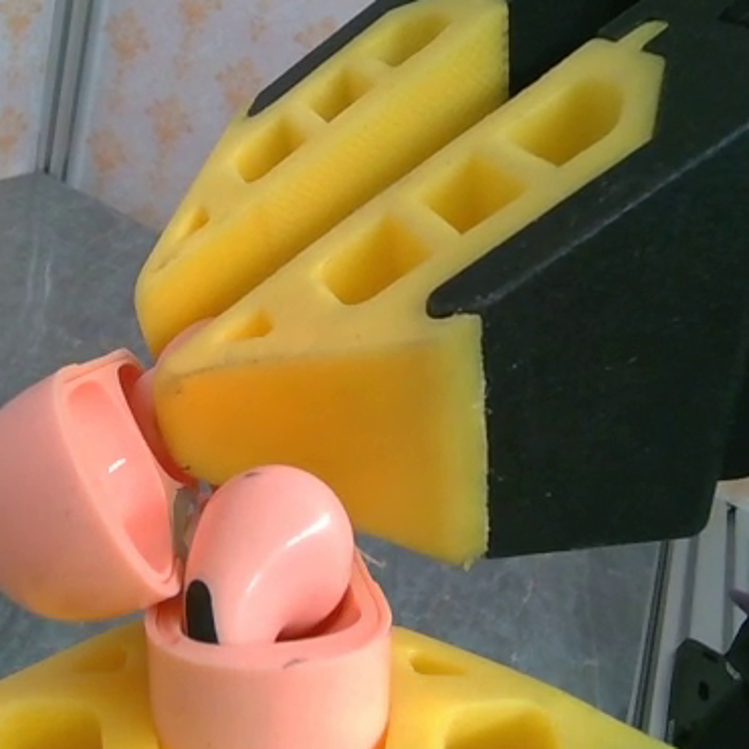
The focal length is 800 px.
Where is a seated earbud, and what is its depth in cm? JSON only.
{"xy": [273, 552], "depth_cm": 6.7}
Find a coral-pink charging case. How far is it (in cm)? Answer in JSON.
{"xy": [65, 495], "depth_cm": 5.8}
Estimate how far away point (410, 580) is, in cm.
51.0
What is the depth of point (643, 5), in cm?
8.5
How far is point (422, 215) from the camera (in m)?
0.082
